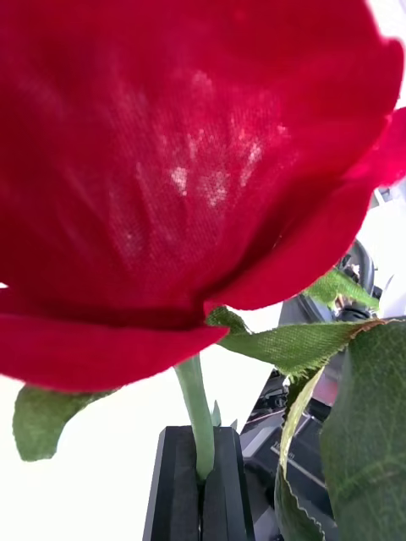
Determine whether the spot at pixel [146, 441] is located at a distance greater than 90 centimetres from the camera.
Nope
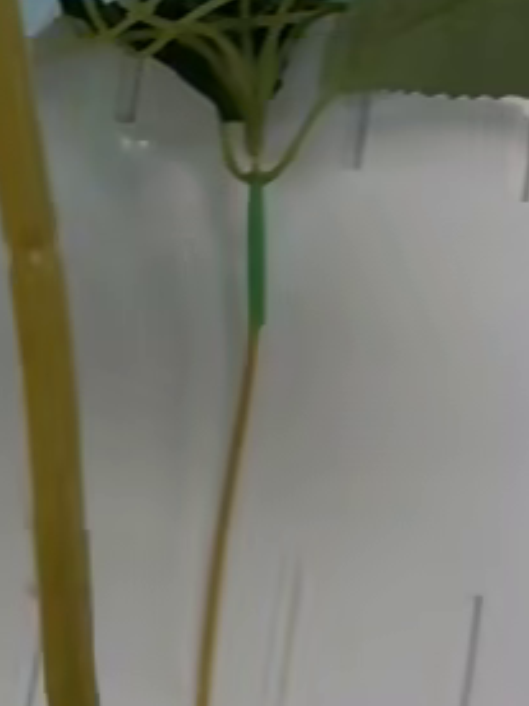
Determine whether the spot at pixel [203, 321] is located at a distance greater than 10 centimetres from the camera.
Yep
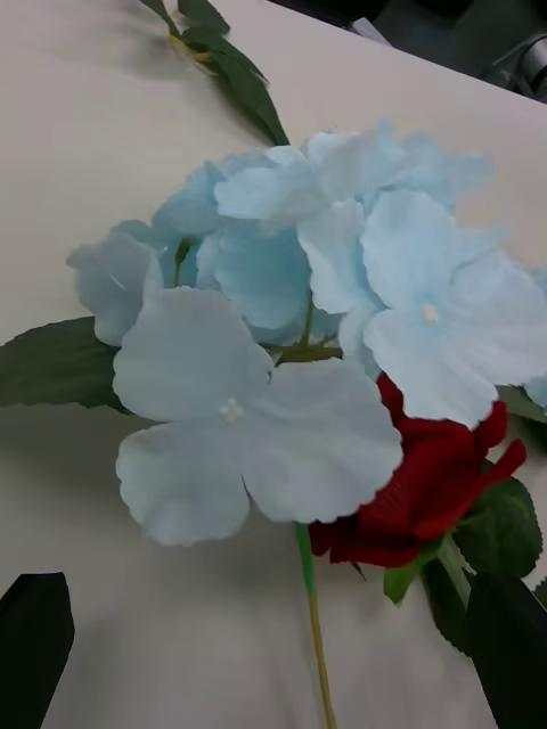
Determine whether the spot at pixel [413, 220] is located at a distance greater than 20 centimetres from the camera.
Nope
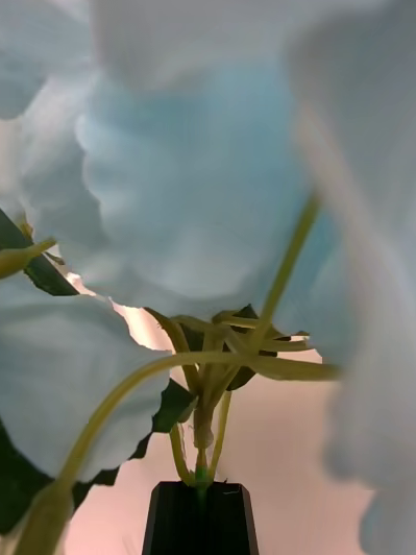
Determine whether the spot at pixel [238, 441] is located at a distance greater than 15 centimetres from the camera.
Yep
